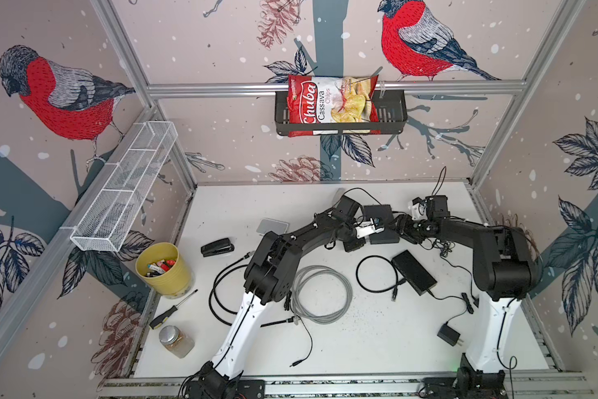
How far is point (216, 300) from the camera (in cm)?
90.9
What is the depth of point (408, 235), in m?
0.954
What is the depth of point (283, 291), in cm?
63.1
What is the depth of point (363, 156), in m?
1.197
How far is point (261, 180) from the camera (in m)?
1.266
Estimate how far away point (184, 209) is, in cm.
121.6
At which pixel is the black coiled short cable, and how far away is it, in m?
(394, 289), 0.929 m
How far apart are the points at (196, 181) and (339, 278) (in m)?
0.748
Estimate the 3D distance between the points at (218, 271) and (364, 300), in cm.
48.2
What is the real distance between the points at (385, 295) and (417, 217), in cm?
27.3
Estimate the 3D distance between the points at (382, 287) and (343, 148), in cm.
54.4
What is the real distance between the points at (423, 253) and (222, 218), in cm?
74.8
